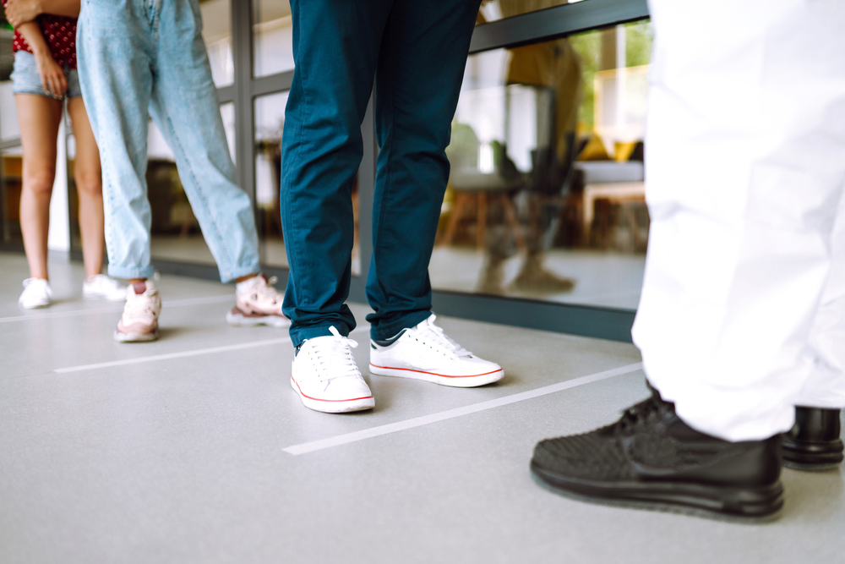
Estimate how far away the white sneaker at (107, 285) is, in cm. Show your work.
Edges: (82, 285), (126, 289)
Actual span parallel to the image plane ≈ 16.5 cm
Apparent span = √((126 - 82)² + (289 - 285)²) = 44 px
Focal length ≈ 660 px
Depth = focal length × actual span / apparent span = 660 × 16.5 / 44 = 247.5 cm
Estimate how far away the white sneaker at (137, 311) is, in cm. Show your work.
Edges: (146, 280), (146, 341)
Actual span parallel to the image plane ≈ 15.6 cm
Apparent span = 341 - 280 = 61 px
Depth = focal length × actual span / apparent span = 660 × 15.6 / 61 = 168.8 cm
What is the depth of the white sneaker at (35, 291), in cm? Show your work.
Edges: (20, 295), (52, 295)
Actual span parallel to the image plane ≈ 10.8 cm
Apparent span = 52 - 20 = 32 px
Depth = focal length × actual span / apparent span = 660 × 10.8 / 32 = 222.8 cm
